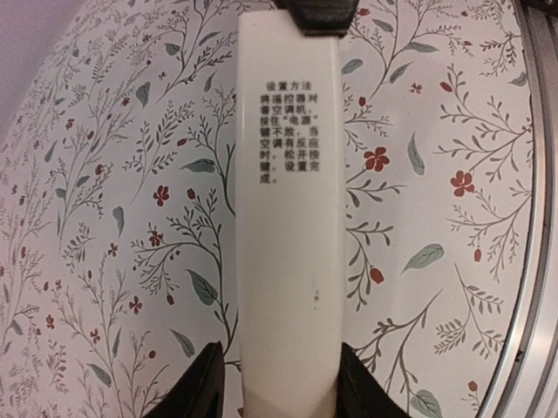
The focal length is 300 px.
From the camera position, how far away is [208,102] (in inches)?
9.60

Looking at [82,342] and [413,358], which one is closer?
[413,358]

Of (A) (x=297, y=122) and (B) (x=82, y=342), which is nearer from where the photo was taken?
(A) (x=297, y=122)

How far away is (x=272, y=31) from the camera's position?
0.238ft

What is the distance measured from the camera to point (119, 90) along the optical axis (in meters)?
0.286

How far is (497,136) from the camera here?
6.85 inches

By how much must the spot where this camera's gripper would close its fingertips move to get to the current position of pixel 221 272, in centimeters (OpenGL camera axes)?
(-3.9, 0.5, -10.9)

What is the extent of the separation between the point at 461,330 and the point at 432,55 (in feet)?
0.690

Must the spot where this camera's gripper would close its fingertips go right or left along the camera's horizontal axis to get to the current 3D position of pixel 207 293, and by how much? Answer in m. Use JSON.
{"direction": "left", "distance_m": 0.049}

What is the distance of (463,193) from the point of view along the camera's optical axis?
173 mm

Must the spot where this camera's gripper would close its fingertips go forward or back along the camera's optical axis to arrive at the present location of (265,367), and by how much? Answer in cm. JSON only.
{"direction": "back", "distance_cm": 1.8}

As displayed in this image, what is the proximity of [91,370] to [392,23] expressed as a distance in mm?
421

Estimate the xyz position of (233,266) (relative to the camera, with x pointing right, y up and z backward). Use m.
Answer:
(-0.030, -0.043, -0.201)

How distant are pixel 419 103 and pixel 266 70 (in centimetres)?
16.9

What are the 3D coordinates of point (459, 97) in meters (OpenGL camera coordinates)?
(0.140, 0.081, -0.189)

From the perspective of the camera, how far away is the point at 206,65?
0.258m

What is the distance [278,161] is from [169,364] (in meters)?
0.196

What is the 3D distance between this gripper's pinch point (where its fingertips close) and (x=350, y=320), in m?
0.094

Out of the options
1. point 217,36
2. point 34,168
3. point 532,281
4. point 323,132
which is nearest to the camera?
point 323,132

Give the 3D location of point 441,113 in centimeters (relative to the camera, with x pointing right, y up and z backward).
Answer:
(12.1, 6.7, -19.0)

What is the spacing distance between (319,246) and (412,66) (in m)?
0.204

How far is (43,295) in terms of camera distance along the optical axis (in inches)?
9.71

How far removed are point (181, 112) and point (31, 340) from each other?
0.313 meters

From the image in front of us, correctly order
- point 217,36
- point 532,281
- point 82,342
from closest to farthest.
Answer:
1. point 532,281
2. point 82,342
3. point 217,36

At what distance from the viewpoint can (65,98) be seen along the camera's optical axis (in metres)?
0.322

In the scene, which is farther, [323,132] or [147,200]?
[147,200]

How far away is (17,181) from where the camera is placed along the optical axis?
1.028 feet
